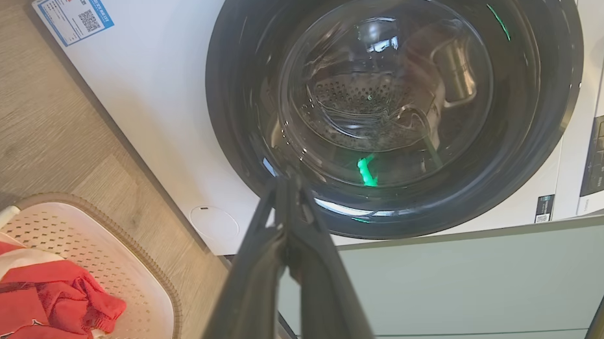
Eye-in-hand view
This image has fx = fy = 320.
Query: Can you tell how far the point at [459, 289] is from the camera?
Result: 73.2 centimeters.
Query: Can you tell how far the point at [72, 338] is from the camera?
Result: 35.8 centimeters.
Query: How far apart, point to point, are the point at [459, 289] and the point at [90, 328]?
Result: 70.9 centimeters.
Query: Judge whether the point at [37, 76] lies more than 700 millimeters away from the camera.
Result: No.
